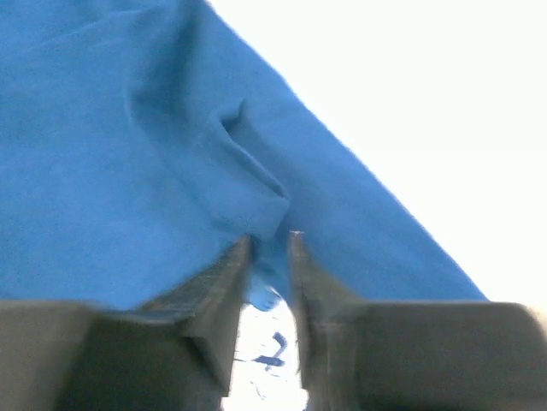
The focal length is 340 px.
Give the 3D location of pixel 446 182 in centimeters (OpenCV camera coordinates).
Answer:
(10.6, -1.3, 21.4)

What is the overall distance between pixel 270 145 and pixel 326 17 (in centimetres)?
8.4

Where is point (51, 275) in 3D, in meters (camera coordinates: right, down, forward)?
(-0.130, 0.040, 0.189)

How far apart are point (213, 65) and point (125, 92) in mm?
49

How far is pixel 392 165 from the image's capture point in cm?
21.0

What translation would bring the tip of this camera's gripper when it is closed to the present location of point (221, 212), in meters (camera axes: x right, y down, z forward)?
(-0.027, -0.014, 0.036)

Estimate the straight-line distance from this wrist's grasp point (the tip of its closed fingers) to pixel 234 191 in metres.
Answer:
0.05

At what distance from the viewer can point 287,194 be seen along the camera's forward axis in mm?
192

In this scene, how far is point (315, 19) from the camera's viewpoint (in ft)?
0.65

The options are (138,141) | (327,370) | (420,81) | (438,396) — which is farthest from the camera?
(420,81)

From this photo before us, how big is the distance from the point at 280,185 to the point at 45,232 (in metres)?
0.14

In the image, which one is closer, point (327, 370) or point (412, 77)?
point (327, 370)

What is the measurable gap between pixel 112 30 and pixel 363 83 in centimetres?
14.3

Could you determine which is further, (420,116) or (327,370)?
(420,116)

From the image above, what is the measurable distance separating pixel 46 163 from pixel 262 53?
0.449 feet

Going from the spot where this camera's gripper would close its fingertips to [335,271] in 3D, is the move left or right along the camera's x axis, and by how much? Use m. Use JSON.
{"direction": "right", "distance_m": 0.039}

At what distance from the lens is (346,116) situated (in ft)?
0.67

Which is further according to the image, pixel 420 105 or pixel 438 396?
pixel 420 105

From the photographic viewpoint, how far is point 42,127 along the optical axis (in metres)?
0.18

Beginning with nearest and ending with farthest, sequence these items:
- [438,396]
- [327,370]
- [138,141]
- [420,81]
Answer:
[438,396] → [327,370] → [138,141] → [420,81]

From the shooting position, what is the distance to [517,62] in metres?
0.21

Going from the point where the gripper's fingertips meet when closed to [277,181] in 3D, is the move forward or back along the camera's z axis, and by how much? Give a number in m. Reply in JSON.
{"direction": "forward", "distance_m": 0.041}

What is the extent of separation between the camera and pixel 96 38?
17.6 centimetres

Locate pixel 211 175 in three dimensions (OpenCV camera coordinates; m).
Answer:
(-0.038, -0.015, 0.186)

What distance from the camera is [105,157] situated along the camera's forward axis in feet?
0.61

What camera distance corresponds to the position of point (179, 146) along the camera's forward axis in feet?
0.62

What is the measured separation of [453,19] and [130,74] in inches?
7.54
